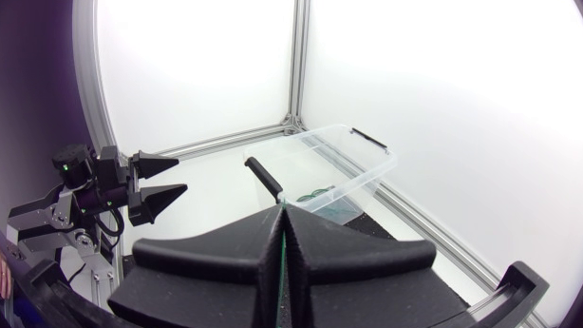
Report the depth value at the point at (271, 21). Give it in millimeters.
629 millimeters.
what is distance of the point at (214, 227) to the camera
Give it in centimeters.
47.0 centimeters.
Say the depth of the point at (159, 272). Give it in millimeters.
38 millimeters.
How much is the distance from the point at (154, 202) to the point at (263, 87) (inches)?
24.0 inches.
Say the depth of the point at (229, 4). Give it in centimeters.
52.2 centimeters.
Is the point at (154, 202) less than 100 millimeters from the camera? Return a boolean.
False
